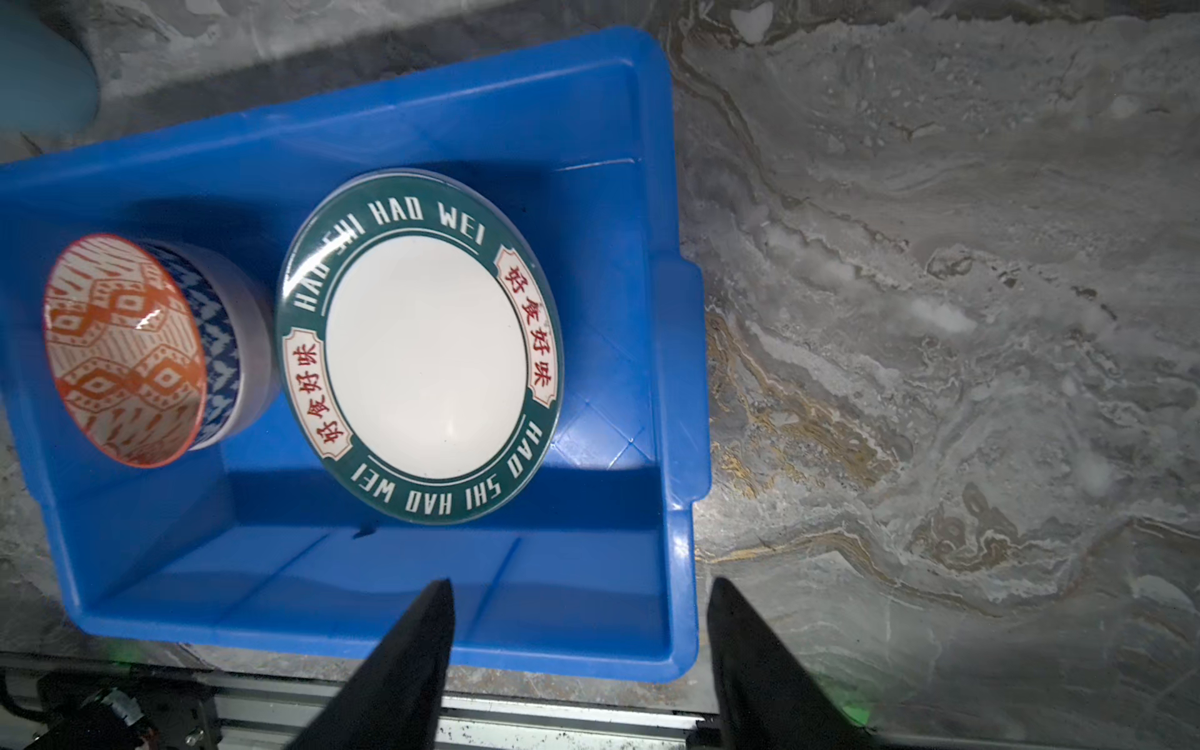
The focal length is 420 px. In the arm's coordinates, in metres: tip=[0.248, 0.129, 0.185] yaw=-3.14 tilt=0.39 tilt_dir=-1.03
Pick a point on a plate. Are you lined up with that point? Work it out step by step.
Plate: at (419, 334)
Where the gripper would land: (632, 411)
Offset right in the picture ≈ -0.120 m
Offset up in the picture ≈ 0.046 m
Picture right, in the arm's axes = (cos(yaw), sin(yaw)) = (cos(-3.14), sin(-3.14)) = (-1.000, -0.002)
Picture up, in the arm's axes = (-sin(yaw), cos(yaw)) = (0.002, -1.000)
Move = offset right × picture right + offset up × picture up = -0.120 × (-1.000, -0.002) + 0.046 × (0.002, -1.000) = (0.120, -0.046) m
New position = tip + move = (0.248, 0.129) + (0.120, -0.046) = (0.368, 0.083) m
Length of the move = √(0.120² + (-0.046)²) = 0.129 m
Lined up (within 0.02 m)? 0.129 ≥ 0.02, so no
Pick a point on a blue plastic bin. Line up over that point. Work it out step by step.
Blue plastic bin: at (227, 548)
Where the gripper would land: (632, 411)
Offset right in the picture ≈ -0.287 m
Offset up in the picture ≈ -0.102 m
Picture right, in the arm's axes = (cos(yaw), sin(yaw)) = (cos(-3.14), sin(-3.14)) = (-1.000, -0.002)
Picture up, in the arm's axes = (-sin(yaw), cos(yaw)) = (0.002, -1.000)
Move = offset right × picture right + offset up × picture up = -0.287 × (-1.000, -0.002) + (-0.102) × (0.002, -1.000) = (0.287, 0.103) m
New position = tip + move = (0.248, 0.129) + (0.287, 0.103) = (0.535, 0.232) m
Length of the move = √(0.287² + 0.103²) = 0.305 m
Lined up before moving (within 0.02 m)? 0.305 ≥ 0.02, so no
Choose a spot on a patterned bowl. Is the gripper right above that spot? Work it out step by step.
Patterned bowl: at (139, 326)
Where the gripper would land: (632, 411)
Offset right in the picture ≈ -0.303 m
Offset up in the picture ≈ 0.049 m
Picture right, in the arm's axes = (cos(yaw), sin(yaw)) = (cos(-3.14), sin(-3.14)) = (-1.000, -0.002)
Picture up, in the arm's axes = (-sin(yaw), cos(yaw)) = (0.002, -1.000)
Move = offset right × picture right + offset up × picture up = -0.303 × (-1.000, -0.002) + 0.049 × (0.002, -1.000) = (0.303, -0.048) m
New position = tip + move = (0.248, 0.129) + (0.303, -0.048) = (0.551, 0.081) m
Length of the move = √(0.303² + (-0.048)²) = 0.307 m
Lined up (within 0.02 m)? 0.307 ≥ 0.02, so no
